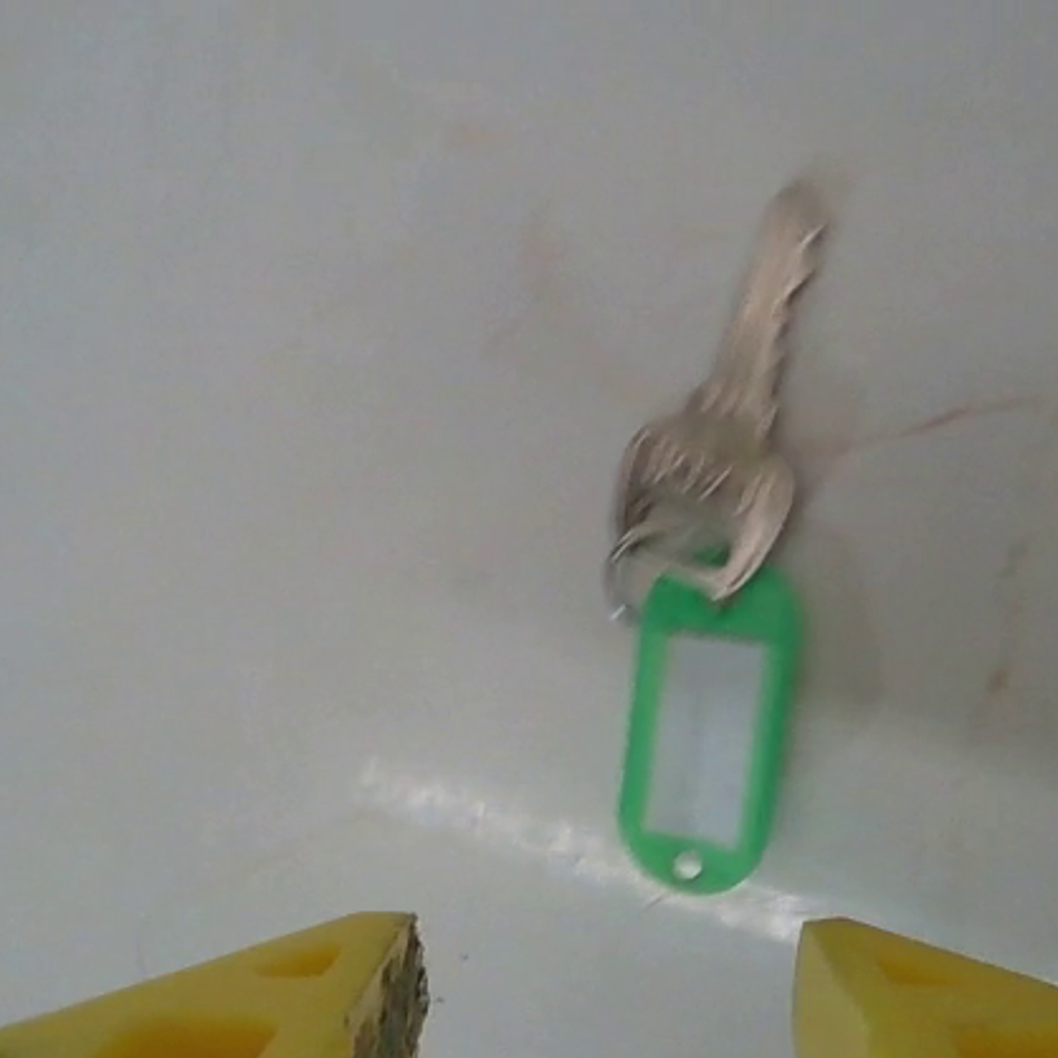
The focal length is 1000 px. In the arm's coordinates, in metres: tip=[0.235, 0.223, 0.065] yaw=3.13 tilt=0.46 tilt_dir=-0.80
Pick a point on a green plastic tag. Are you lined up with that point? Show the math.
Green plastic tag: pixel (702, 730)
Going straight down, the gripper lands at: (726, 796)
Error right in the picture ≈ -0.004 m
Error up in the picture ≈ 0.009 m
Picture right, in the arm's axes = (cos(yaw), sin(yaw)) = (cos(3.13), sin(3.13)) = (-1.000, 0.012)
Picture up, in the arm's axes = (-sin(yaw), cos(yaw)) = (-0.012, -1.000)
Move = error right · picture right + error up · picture up = -0.004 · (-1.000, 0.012) + 0.009 · (-0.012, -1.000) = (0.004, -0.009) m
New position = tip + move = (0.235, 0.223) + (0.004, -0.009) = (0.239, 0.214) m
Distance to move = √(0.004² + (-0.009)²) = 0.010 m
Lined up (within 0.02 m)? 0.010 < 0.02, so yes
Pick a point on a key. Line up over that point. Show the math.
Key: pixel (740, 418)
Going straight down, the gripper lands at: (726, 796)
Error right in the picture ≈ 0.000 m
Error up in the picture ≈ 0.052 m
Picture right, in the arm's axes = (cos(yaw), sin(yaw)) = (cos(3.13), sin(3.13)) = (-1.000, 0.012)
Picture up, in the arm's axes = (-sin(yaw), cos(yaw)) = (-0.012, -1.000)
Move = error right · picture right + error up · picture up = 0.000 · (-1.000, 0.012) + 0.052 · (-0.012, -1.000) = (-0.001, -0.052) m
New position = tip + move = (0.235, 0.223) + (-0.001, -0.052) = (0.234, 0.171) m
Distance to move = √((-0.001)² + (-0.052)²) = 0.052 m
Lined up to begin with (within 0.02 m)? 0.052 ≥ 0.02, so no
